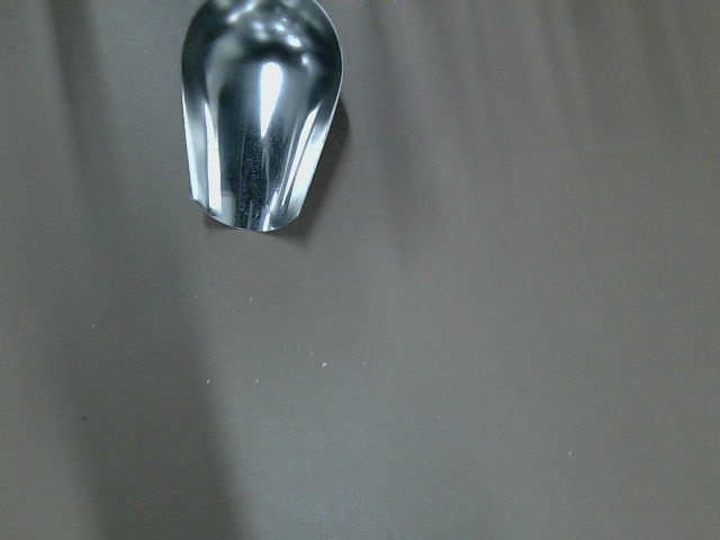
The z-distance from the camera to the spot at (497,131) is 36.7 centimeters.
The distance between the lens and the spot at (512,378) is 36.5 centimeters.
The camera depth at the spot at (564,135) is 37.2 centimeters.
The distance from the camera to the spot at (602,296) is 37.3 centimeters.
Measured point to point, the spot at (84,516) and the spot at (602,296) are 38.0 centimeters apart.
